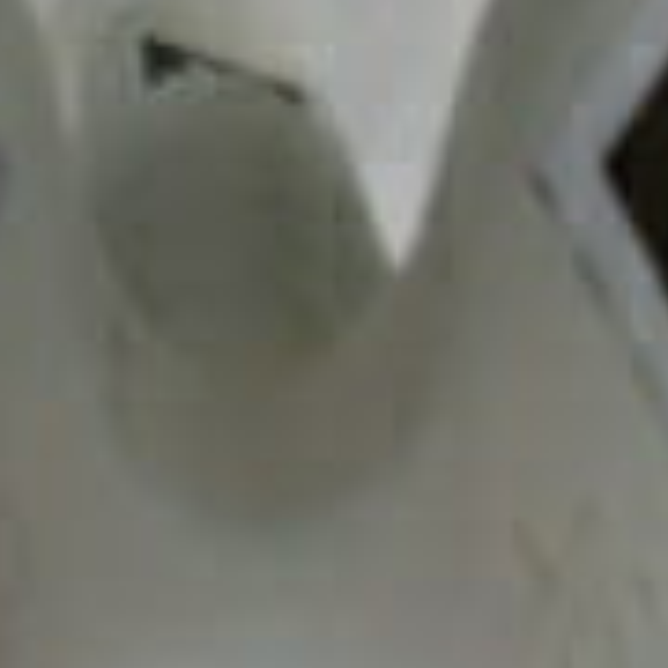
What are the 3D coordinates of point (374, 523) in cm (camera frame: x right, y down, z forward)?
(0.2, 0.6, 6.7)

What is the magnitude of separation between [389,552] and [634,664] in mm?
15

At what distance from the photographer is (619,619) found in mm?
70

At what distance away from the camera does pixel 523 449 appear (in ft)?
0.219

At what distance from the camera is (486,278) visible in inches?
2.53

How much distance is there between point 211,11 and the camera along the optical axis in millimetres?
166

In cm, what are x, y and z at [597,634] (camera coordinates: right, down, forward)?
(1.5, 0.9, 7.0)

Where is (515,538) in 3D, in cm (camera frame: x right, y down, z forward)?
(1.0, 0.6, 6.8)

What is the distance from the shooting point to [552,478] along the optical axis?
67 millimetres

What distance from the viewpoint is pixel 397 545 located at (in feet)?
0.221

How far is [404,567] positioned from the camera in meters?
0.068

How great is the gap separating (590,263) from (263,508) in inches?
0.76

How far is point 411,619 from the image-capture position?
0.069 metres

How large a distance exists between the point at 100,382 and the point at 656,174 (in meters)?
0.030

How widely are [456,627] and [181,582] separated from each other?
16 millimetres

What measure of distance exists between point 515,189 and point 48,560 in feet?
0.092

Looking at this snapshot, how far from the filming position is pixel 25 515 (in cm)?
6.4
